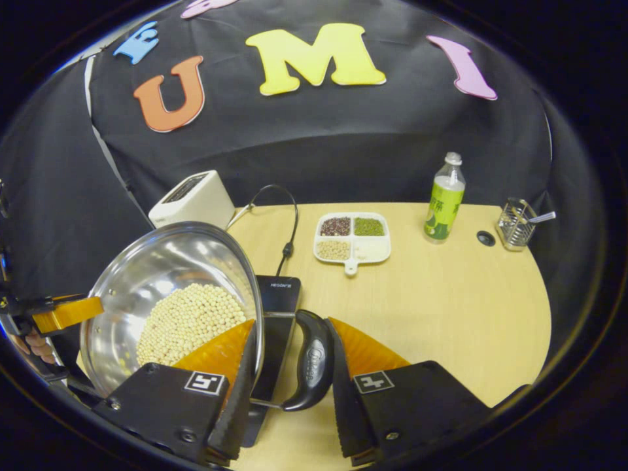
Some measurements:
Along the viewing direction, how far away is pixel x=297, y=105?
The camera is 494 millimeters from pixel x=297, y=105.
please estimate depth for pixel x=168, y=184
The camera is 653 millimeters from pixel x=168, y=184.
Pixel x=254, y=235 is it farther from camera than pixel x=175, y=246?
yep
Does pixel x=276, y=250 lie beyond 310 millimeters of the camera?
yep
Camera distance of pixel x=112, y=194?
Around 482 millimeters.
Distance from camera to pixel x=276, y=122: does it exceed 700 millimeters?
nope
